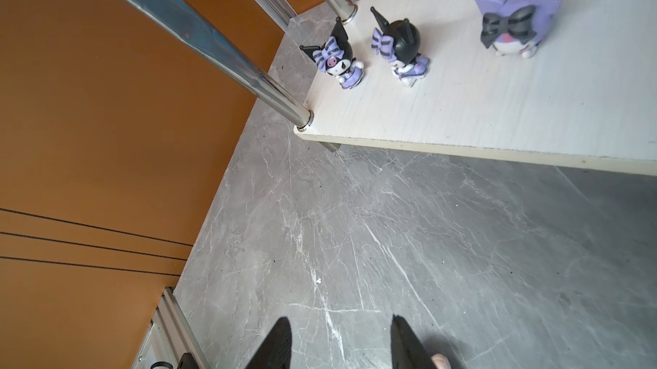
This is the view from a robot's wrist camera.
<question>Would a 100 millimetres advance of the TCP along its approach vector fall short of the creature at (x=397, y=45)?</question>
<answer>Yes.</answer>
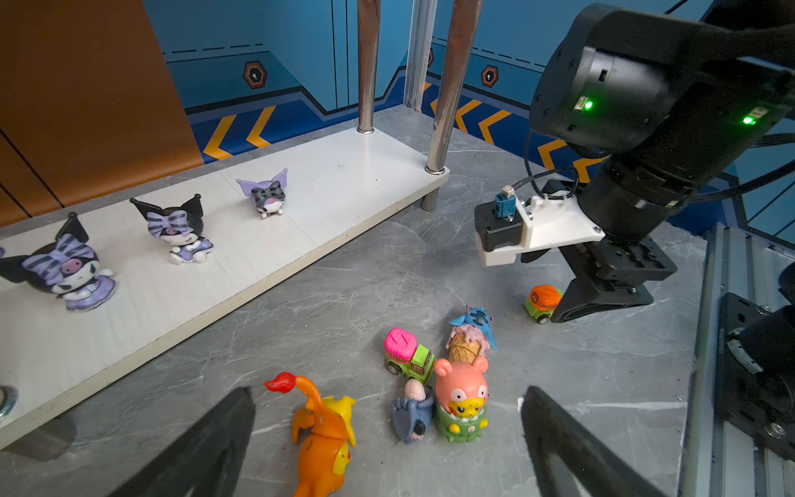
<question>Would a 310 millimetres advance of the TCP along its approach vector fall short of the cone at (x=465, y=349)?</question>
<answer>No.</answer>
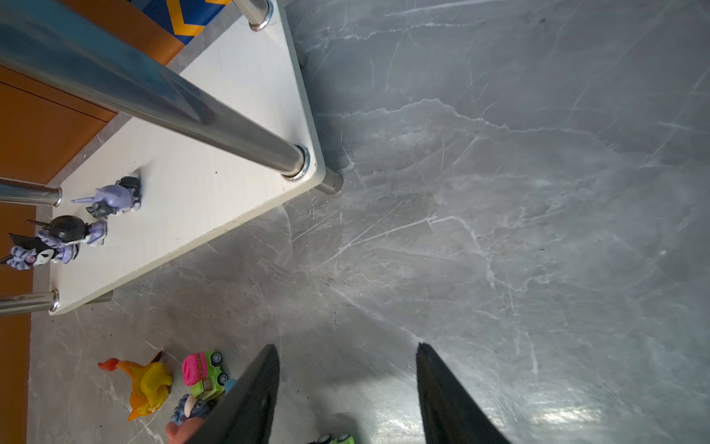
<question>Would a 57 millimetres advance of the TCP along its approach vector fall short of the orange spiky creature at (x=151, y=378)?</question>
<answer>Yes.</answer>
